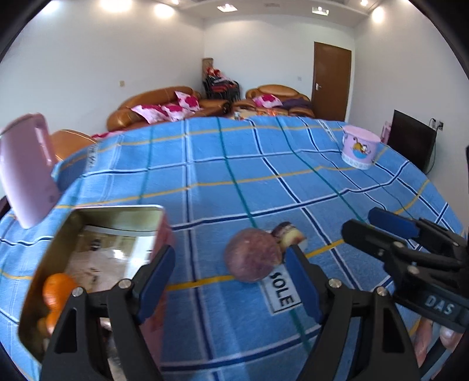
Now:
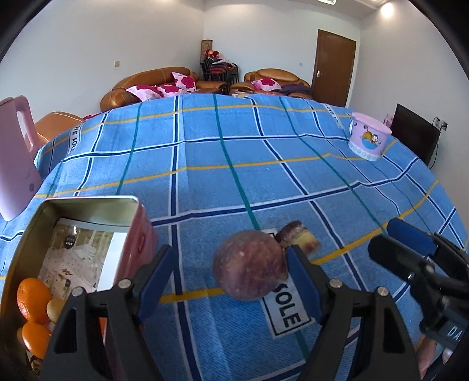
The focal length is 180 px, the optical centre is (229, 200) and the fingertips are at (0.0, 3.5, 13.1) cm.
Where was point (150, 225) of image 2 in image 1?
[170, 230]
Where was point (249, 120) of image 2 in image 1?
[250, 141]
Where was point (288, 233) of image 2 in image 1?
[279, 231]
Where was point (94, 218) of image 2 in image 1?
[119, 225]
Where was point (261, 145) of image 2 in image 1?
[261, 163]
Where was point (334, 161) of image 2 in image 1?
[325, 173]
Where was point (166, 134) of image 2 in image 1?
[177, 155]
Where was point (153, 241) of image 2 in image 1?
[172, 242]
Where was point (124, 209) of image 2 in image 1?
[148, 217]
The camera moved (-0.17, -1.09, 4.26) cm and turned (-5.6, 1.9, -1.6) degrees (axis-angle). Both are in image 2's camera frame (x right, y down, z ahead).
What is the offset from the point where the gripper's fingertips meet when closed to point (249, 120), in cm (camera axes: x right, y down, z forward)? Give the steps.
In image 1: (250, 141)
Lens distortion: small
Corrected for the turn = (250, 141) rotated by (5.6, -1.9, 1.6) degrees = (247, 122)
Shift in x = 247 - 249 = -2 px, too small to triangulate
Estimated depth: about 31.9 cm
Right of the camera: about 3.9 cm
Down from the camera: about -15.3 cm
Offset = (right, down, depth) - fingertips = (3.9, -15.3, 31.9) - (0.0, 3.5, 13.1) = (3.9, -18.8, 18.8) cm
Between the fingers? no
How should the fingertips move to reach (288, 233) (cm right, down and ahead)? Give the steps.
In image 1: (279, 231)
Lens distortion: small
Corrected for the turn = (279, 231) rotated by (5.6, -1.9, 1.6) degrees = (271, 214)
Shift in y = 214 - 233 = -19 px
Pixels from centre = 214 - 200 = 14 px
Depth = (focal length * move down - pixels from centre * move ahead) / shift = (180 * (-1.09) - 14 * 4.26) / (-19) = (-196.2 - 59.64) / (-19) = -255.84 / (-19) = 13.5 cm
Right of the camera: about 4.7 cm
Down from the camera: about 2.6 cm
Offset = (right, down, depth) - fingertips = (4.7, 2.6, 13.5) - (0.0, 3.5, 13.1) = (4.7, -0.9, 0.4) cm
Between the fingers? maybe
